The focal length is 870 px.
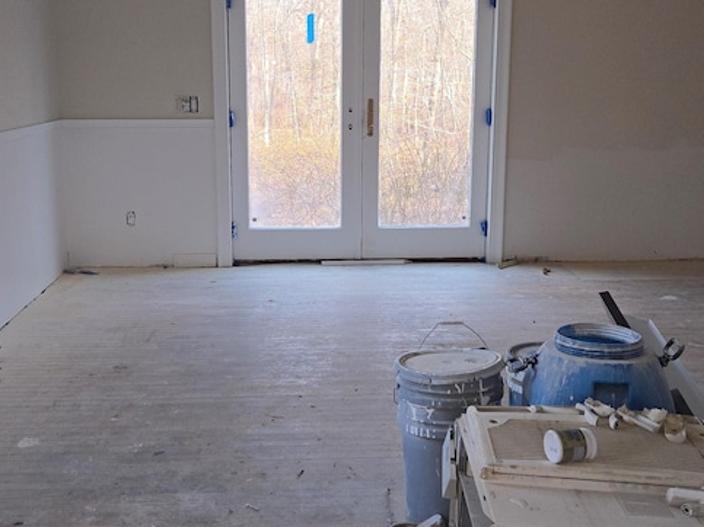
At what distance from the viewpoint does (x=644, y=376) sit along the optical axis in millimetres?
2195

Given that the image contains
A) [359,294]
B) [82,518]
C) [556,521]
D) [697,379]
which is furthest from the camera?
[359,294]

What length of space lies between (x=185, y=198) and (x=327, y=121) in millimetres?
1094

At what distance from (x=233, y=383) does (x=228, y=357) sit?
349 millimetres

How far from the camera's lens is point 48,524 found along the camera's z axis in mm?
2623

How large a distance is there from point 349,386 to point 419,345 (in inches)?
25.7

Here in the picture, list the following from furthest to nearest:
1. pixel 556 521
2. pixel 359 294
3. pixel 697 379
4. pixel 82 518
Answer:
pixel 359 294, pixel 697 379, pixel 82 518, pixel 556 521

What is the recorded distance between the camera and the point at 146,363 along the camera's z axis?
13.2 feet

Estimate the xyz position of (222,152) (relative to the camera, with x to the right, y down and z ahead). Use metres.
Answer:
(-0.87, -0.75, 5.83)

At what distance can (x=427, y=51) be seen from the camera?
227 inches

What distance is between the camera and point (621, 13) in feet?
18.9

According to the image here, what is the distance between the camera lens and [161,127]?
5769 millimetres

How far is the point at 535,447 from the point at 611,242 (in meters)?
4.53

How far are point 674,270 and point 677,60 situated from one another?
141 centimetres

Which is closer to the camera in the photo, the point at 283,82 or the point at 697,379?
the point at 697,379

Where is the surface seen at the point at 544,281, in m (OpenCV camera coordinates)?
(1.23, 0.12, 5.63)

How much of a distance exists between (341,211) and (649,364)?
153 inches

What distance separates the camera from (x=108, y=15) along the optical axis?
18.3ft

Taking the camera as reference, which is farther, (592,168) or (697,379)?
(592,168)

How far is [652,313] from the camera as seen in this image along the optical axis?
4956mm

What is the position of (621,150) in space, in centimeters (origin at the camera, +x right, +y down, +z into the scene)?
(184, -77, 599)

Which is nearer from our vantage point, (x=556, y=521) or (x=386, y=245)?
(x=556, y=521)

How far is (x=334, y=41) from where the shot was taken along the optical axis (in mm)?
5691
